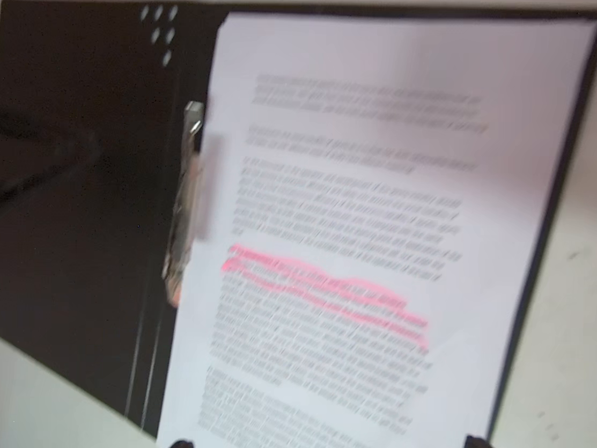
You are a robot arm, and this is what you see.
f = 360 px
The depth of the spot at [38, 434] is 36 cm.
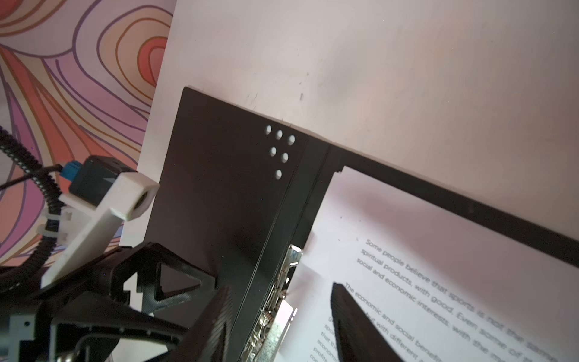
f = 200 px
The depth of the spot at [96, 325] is 13 cm.
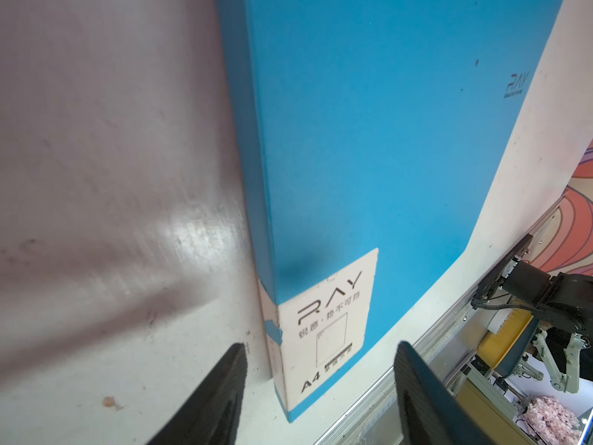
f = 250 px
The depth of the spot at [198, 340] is 11 cm.
